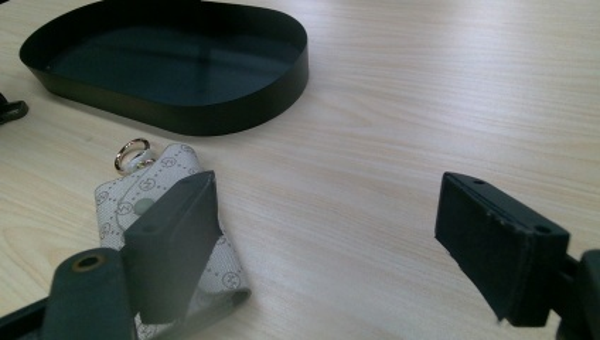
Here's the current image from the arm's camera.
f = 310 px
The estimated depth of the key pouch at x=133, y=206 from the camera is six inches.
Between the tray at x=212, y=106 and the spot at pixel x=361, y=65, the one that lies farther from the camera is the spot at pixel x=361, y=65.
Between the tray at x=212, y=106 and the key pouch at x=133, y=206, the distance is three inches.
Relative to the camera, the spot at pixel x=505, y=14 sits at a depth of twelve inches.
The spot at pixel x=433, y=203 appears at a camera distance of seven inches.
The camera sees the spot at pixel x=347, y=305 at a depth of six inches.
